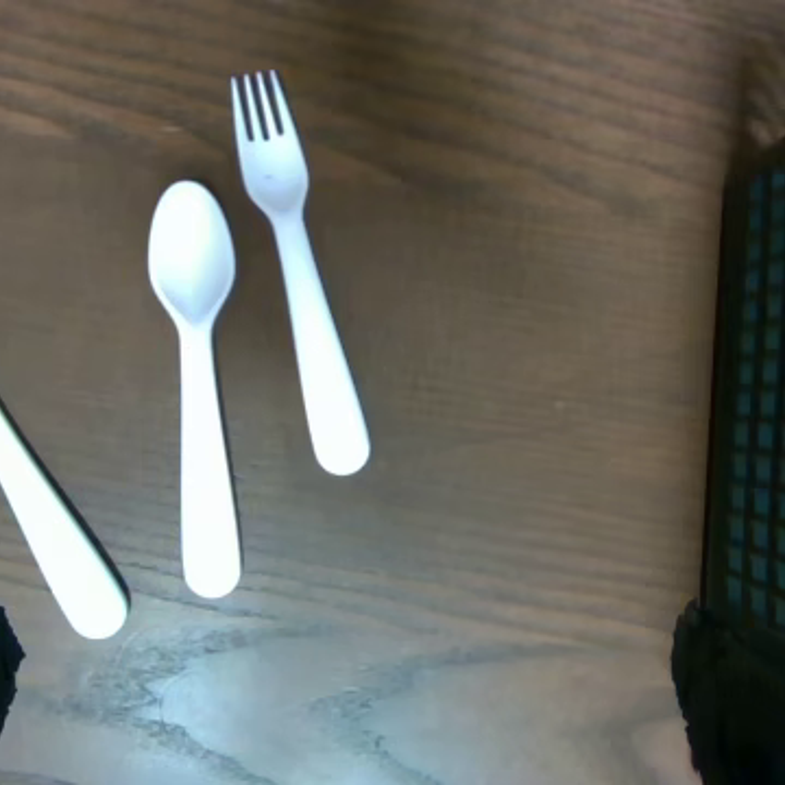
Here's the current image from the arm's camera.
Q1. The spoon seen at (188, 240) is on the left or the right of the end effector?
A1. left

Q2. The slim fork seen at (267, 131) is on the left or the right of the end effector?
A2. left

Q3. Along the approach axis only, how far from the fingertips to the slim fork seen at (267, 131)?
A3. 22.8 cm

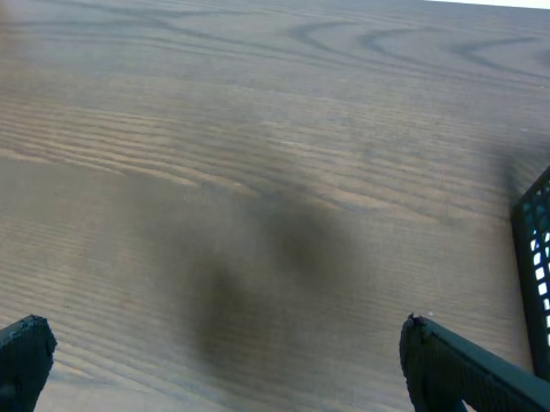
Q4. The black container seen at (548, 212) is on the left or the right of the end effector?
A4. right

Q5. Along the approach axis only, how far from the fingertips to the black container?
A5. 17.4 cm

